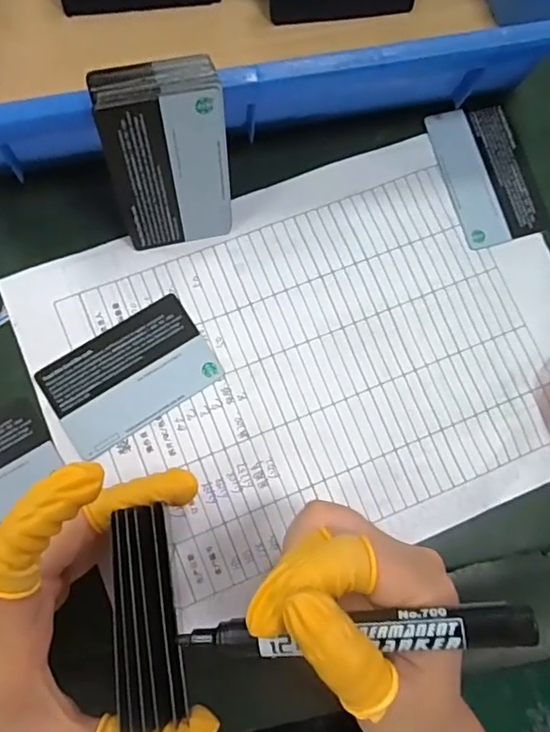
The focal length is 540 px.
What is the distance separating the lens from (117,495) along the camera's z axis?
0.231m

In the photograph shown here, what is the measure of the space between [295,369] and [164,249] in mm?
97

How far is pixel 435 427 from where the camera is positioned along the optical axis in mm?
298

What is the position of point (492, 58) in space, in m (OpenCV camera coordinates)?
(0.108, -0.153, 0.279)

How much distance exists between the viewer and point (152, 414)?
280 mm

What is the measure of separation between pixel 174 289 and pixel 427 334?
14.2 cm

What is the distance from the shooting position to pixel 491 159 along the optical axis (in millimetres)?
328

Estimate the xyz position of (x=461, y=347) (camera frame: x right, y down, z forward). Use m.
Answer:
(0.104, -0.010, 0.307)

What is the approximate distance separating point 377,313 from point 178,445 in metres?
0.130

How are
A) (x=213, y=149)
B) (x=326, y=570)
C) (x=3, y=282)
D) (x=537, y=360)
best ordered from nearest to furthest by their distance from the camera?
(x=326, y=570) → (x=213, y=149) → (x=3, y=282) → (x=537, y=360)

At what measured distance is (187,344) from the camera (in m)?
0.289

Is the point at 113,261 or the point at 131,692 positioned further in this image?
the point at 113,261

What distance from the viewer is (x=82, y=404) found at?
276 mm

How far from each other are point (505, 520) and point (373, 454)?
80mm

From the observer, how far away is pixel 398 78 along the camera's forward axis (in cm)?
27.3

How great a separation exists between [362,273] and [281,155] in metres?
0.081

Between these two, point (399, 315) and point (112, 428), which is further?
point (399, 315)

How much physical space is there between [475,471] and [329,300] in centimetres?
12.1

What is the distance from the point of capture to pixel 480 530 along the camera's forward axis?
0.956 feet

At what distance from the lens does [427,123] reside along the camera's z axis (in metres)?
0.327

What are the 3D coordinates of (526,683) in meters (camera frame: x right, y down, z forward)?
(0.452, 0.574, 0.985)

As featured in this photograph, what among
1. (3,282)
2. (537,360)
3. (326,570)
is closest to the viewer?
(326,570)

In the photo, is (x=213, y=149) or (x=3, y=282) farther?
(x=3, y=282)
